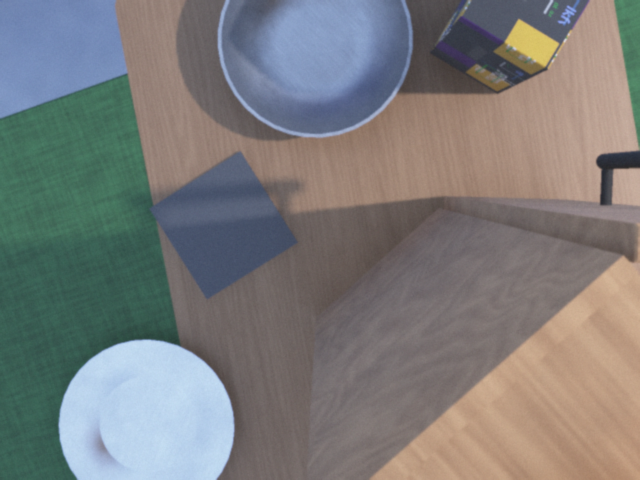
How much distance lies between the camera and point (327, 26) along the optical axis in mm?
973

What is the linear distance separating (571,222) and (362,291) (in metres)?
0.421

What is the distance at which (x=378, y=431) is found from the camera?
1.421 feet

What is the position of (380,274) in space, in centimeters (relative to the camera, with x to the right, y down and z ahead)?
(5.1, 2.9, 89.3)

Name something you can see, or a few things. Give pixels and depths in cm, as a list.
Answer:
- plate (146, 416): 99.5 cm
- tile (223, 225): 98.4 cm

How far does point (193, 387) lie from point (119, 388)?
0.070 meters

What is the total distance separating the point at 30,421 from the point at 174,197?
0.823 ft

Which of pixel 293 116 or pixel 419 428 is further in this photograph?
pixel 293 116

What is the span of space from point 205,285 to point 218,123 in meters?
0.150

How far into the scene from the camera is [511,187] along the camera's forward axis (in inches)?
38.79

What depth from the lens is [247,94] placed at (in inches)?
37.37

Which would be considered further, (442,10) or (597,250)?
(442,10)

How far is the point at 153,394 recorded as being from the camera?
99.4 centimetres

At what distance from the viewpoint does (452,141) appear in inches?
38.70

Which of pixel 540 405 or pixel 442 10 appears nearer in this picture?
pixel 540 405

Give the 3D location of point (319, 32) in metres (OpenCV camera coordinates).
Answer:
(0.000, -0.189, 0.974)

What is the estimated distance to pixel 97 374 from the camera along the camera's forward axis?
98.5 centimetres

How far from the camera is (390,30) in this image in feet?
3.136
